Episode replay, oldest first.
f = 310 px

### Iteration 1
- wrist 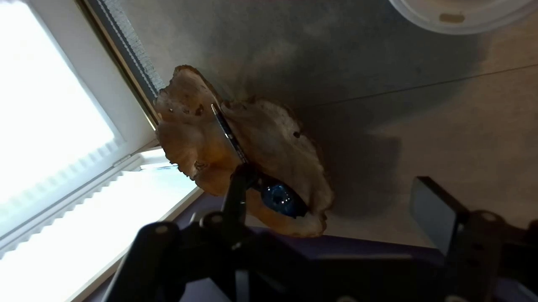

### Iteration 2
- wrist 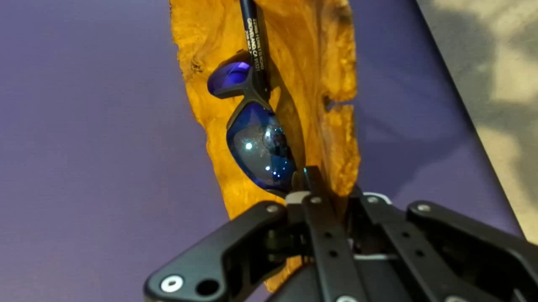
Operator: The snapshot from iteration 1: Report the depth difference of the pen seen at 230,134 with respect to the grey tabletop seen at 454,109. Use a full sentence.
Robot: From the viewpoint, the pen seen at 230,134 is farther than the grey tabletop seen at 454,109 by approximately 15.1 cm.
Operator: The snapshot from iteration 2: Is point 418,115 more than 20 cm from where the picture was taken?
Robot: Yep
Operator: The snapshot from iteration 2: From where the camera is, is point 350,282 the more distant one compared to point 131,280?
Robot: Nope
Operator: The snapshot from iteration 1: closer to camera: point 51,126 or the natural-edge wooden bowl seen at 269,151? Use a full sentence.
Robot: Of the two, point 51,126 and the natural-edge wooden bowl seen at 269,151, the one nearest the camera is the natural-edge wooden bowl seen at 269,151.
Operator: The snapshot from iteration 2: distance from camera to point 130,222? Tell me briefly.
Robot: The scene depth at point 130,222 is 37.5 cm.
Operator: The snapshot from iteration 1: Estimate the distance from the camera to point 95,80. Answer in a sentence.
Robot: The distance from the camera to point 95,80 comes out to 172.4 cm.
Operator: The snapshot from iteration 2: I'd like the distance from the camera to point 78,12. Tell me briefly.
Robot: In camera coordinates, point 78,12 has a depth of 44.1 cm.
